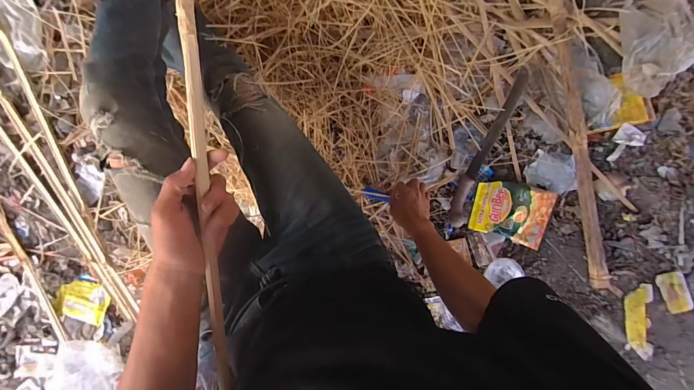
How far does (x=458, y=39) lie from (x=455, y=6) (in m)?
0.08

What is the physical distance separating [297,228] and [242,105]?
264 millimetres

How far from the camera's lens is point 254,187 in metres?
0.62

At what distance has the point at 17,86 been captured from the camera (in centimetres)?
88.2

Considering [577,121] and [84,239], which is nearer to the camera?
[577,121]

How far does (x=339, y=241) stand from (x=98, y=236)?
0.72 meters

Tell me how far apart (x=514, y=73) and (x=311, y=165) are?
23.49 inches

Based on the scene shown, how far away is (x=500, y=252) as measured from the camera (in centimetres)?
79.7

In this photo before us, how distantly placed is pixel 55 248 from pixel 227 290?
2.367ft

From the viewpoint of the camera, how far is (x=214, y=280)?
0.39 m

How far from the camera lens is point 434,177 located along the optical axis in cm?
84.4

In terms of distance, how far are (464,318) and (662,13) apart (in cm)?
82.4

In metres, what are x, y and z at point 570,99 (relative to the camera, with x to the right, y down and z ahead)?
(0.508, -0.216, 0.731)

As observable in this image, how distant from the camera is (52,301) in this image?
0.88 meters

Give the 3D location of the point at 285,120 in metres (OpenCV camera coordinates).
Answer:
(-0.116, -0.140, 0.600)

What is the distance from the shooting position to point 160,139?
475 mm

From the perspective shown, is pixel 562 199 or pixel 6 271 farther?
pixel 6 271

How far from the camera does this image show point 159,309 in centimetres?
35.4

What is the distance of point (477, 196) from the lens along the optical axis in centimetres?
80.8

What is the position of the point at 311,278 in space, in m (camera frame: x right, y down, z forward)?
(-0.057, 0.134, 0.517)
